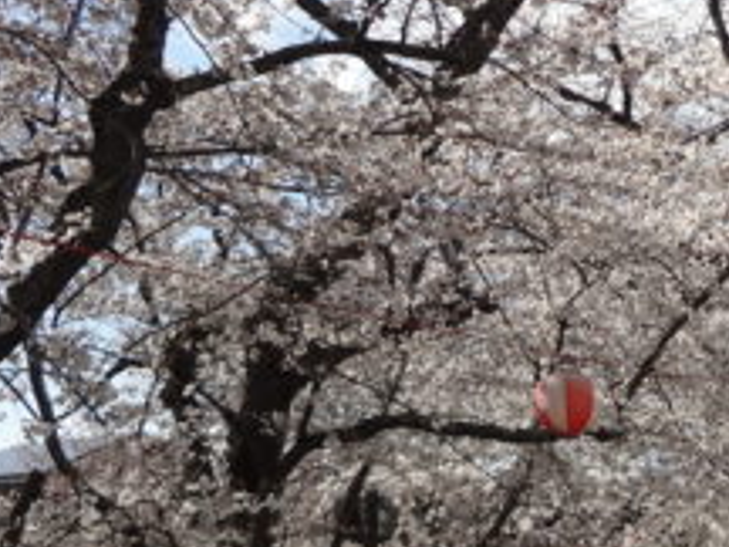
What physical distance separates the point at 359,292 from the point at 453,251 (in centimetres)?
76

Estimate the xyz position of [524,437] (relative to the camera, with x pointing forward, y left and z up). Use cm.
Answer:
(830, -92, -95)

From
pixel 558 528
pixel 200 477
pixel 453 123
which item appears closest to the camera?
pixel 453 123

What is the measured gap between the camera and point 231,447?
923cm

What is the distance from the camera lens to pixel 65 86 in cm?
804

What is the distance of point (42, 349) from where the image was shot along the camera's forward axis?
25.6 feet

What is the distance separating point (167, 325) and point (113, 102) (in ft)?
8.82

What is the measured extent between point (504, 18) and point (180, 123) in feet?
8.96

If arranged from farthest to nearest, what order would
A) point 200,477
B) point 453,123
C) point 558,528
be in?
1. point 558,528
2. point 200,477
3. point 453,123

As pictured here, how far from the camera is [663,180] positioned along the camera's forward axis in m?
10.1

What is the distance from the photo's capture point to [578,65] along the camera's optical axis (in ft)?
27.2

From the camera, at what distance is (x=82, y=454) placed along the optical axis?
9.99 m

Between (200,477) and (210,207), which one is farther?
(200,477)

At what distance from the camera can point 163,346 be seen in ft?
29.6

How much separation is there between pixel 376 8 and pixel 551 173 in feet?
5.55

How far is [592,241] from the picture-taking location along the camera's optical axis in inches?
336

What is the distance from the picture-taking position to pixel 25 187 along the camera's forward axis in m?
8.50

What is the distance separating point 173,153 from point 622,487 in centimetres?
509

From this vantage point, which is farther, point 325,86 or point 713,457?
point 713,457

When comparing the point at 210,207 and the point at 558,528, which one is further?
the point at 558,528

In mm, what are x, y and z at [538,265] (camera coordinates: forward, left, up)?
(9807, -1184, 63)

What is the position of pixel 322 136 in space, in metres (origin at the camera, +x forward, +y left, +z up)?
(8.06, 0.21, 0.74)

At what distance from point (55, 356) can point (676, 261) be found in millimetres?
3765
